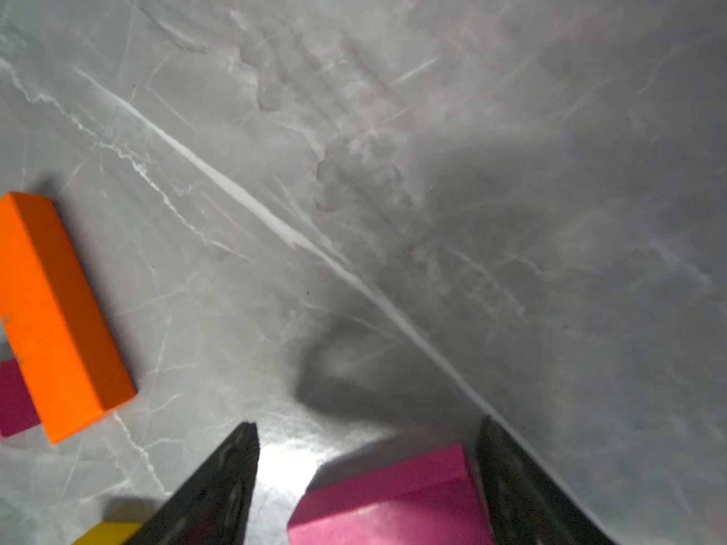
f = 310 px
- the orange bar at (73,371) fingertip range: 0.108 metres
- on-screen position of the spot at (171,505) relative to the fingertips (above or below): below
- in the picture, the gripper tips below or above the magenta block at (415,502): above
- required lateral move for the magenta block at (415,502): right
